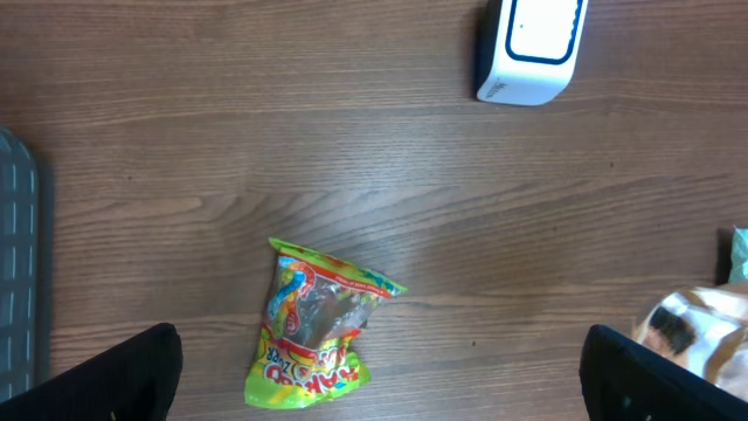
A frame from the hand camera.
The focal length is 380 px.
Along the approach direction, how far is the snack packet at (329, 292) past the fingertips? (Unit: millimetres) 226 mm
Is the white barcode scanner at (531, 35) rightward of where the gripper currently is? yes
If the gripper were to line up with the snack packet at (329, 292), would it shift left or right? left
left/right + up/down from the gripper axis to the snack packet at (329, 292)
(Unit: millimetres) left by 46 mm / down by 161 mm
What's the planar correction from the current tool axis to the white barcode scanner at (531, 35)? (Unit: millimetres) right by 155 mm / up by 65 mm
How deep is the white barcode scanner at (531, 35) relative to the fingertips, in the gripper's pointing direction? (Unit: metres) 0.346 m
